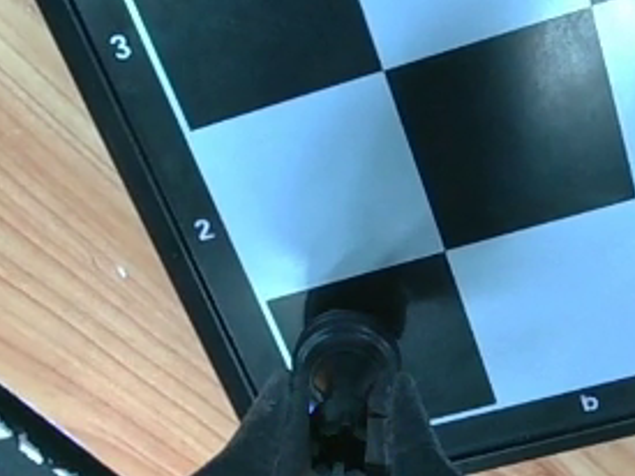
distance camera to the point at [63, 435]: 208 millimeters.
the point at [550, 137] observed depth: 150 millimeters.
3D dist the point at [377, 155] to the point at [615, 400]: 62 millimeters.
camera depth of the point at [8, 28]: 169 millimeters.
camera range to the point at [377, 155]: 155 millimeters.
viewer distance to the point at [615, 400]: 170 millimeters.
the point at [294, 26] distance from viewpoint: 147 millimeters.
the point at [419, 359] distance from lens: 170 millimeters.
